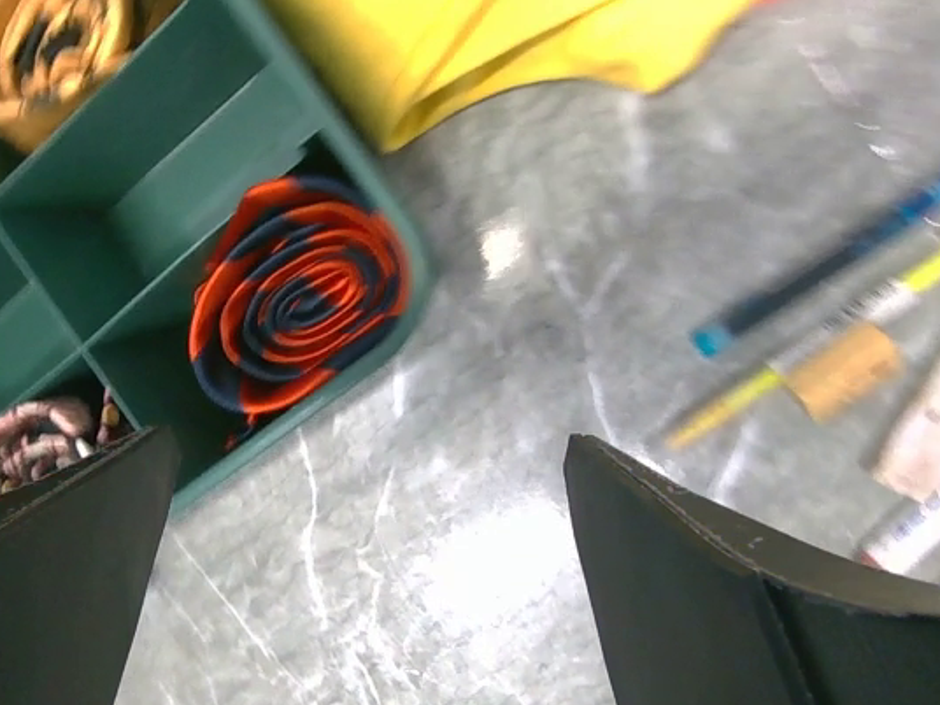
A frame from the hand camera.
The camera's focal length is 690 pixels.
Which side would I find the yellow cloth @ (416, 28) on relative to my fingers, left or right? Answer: right
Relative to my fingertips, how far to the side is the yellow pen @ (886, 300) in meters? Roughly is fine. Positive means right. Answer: +0.17
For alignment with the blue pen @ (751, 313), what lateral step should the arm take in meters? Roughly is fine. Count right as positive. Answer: +0.13
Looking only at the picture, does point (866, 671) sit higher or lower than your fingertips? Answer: lower
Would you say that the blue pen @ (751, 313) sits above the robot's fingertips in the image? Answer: yes
